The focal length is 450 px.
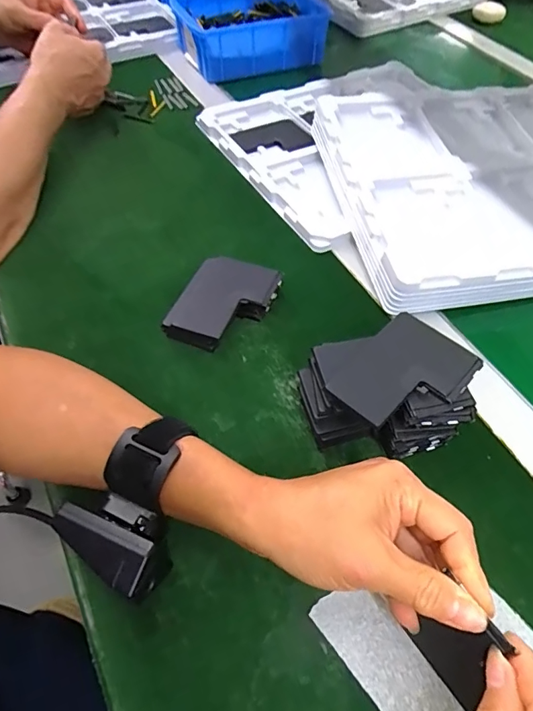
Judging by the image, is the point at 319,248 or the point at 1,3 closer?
the point at 319,248

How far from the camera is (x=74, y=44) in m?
0.501

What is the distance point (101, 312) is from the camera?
1.311 ft

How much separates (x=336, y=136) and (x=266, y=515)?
398 mm

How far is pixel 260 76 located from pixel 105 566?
0.652 m

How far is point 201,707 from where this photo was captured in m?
0.234

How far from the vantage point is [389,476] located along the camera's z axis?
0.226m

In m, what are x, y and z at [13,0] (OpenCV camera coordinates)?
(-0.272, -0.379, 0.520)

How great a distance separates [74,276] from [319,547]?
33.5 centimetres

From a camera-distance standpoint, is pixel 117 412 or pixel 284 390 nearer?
pixel 117 412

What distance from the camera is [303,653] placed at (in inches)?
9.84

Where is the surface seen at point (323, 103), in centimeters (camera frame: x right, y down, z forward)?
(6.2, -26.6, 49.7)

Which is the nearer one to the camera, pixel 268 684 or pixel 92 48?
pixel 268 684

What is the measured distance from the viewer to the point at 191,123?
22.90 inches

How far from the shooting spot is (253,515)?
0.745 ft

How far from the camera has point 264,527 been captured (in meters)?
0.223

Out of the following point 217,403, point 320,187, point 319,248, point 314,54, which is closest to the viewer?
point 217,403

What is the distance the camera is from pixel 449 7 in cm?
75.6

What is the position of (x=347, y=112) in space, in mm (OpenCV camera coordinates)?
(88, -259, 501)

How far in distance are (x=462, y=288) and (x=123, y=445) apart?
0.293 metres

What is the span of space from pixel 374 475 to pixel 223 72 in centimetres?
60.8

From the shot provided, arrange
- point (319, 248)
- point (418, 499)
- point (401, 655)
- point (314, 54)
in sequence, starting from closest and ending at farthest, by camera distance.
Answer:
1. point (418, 499)
2. point (401, 655)
3. point (319, 248)
4. point (314, 54)

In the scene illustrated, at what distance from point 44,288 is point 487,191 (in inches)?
16.78
